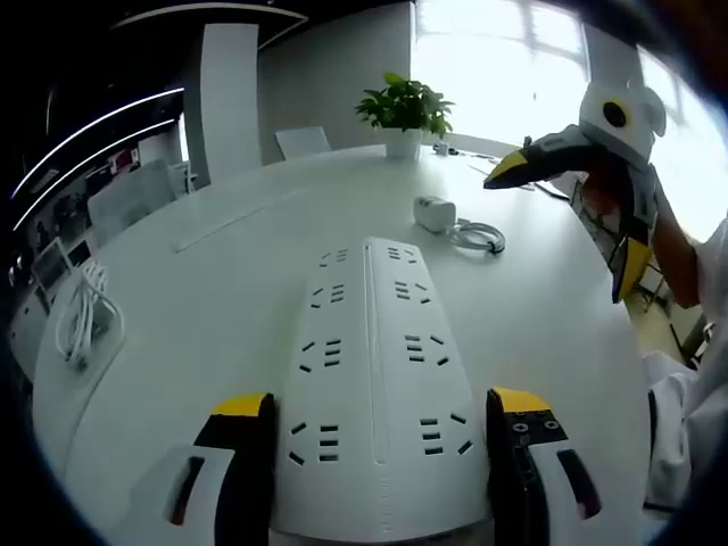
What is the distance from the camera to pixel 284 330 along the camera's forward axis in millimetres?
164

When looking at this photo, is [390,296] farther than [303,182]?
No

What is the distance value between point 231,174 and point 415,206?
104.51 inches

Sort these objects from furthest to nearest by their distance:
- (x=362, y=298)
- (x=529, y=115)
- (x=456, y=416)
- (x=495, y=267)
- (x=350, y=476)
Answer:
(x=529, y=115), (x=495, y=267), (x=362, y=298), (x=456, y=416), (x=350, y=476)

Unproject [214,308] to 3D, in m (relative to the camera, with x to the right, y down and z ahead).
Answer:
(-0.144, 0.024, 0.180)

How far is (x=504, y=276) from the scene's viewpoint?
0.213m

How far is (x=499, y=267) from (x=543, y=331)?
3.54 inches

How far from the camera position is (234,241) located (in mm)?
285

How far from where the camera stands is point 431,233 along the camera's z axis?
288mm

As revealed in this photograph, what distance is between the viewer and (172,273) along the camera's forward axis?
22.7 cm

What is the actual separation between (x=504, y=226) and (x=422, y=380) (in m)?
0.302

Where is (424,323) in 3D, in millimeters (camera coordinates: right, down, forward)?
(28, 23, 132)

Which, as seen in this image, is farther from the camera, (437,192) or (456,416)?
(437,192)

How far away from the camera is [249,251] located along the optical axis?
10.24 inches

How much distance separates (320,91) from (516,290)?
307.7 cm

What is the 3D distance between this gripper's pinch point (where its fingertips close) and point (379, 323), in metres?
0.029

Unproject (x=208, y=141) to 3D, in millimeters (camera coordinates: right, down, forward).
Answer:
(-1698, -1433, 1691)

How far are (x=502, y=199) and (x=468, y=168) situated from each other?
14.49 inches

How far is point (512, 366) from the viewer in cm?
13.3

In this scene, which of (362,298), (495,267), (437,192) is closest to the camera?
(362,298)

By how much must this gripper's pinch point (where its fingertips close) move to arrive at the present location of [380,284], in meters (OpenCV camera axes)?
(0.006, -0.049, 0.028)

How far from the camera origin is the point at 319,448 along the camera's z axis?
76mm

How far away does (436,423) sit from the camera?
8.4 cm

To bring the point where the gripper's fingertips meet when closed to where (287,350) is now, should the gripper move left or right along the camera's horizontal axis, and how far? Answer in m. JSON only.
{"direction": "left", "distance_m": 0.056}

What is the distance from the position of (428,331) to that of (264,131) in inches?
126.26

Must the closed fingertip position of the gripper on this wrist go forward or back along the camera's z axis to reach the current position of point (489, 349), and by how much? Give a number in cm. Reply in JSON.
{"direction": "forward", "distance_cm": 2.2}

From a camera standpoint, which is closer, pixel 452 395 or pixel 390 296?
pixel 452 395
